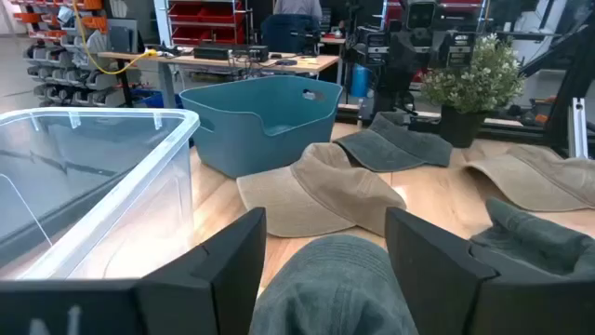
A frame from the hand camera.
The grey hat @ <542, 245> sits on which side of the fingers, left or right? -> I'd say right.
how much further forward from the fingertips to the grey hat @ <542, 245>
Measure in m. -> About 0.173 m, forward only.
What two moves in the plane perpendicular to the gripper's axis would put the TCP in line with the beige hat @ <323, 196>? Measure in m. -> Shift 0.018 m right and 0.103 m down.
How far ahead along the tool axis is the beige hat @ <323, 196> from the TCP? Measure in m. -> It's 0.245 m.
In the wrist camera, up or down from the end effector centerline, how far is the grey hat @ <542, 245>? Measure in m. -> 0.126 m down relative to the gripper axis.
